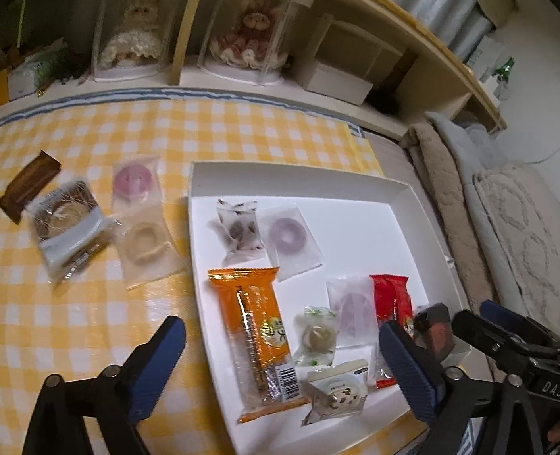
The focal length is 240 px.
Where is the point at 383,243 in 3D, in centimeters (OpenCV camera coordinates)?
(14.1, 2.1, 32.7)

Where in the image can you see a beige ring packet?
(147, 245)

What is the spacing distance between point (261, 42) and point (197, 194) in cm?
35.3

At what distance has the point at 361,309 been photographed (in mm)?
257

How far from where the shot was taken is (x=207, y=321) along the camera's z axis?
195 millimetres

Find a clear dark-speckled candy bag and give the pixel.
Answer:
(238,231)

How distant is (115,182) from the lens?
22.6 cm

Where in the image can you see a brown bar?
[29, 186]

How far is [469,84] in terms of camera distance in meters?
0.45

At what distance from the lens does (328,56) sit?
0.50m

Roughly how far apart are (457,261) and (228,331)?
46.4cm

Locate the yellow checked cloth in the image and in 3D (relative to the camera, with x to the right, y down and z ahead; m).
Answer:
[83,311], at (-0.163, 0.065, 0.155)

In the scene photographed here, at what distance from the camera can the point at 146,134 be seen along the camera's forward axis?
0.896 feet

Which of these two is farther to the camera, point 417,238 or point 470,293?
point 470,293

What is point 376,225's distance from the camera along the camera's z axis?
1.108ft

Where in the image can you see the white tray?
[401, 195]

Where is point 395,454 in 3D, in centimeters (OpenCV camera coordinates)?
(12.2, 23.4, 16.4)

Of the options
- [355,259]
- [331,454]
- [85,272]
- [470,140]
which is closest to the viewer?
[331,454]

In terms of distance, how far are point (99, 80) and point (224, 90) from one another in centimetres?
24.4

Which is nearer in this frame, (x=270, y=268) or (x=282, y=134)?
(x=270, y=268)

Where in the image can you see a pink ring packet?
(135,182)

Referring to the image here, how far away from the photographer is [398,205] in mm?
363

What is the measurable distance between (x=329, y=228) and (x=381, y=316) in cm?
11.9
